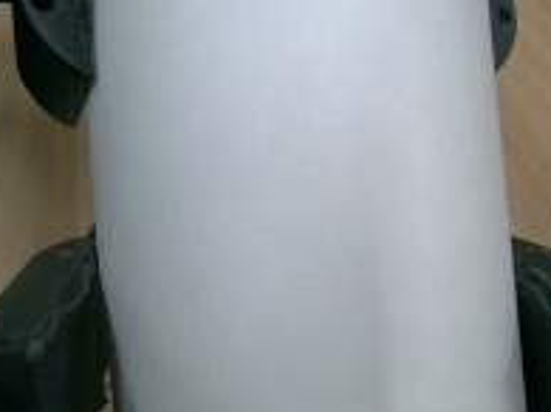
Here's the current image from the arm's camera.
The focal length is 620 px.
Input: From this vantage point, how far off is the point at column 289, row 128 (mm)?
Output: 71 mm
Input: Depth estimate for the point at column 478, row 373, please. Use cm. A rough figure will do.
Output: 7 cm
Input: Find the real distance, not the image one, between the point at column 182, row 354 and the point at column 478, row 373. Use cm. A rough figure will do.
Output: 4 cm
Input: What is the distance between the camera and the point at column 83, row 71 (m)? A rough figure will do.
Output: 0.09 m
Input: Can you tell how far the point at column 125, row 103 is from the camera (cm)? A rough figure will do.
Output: 8 cm
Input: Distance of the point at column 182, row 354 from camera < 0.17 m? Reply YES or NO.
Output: YES
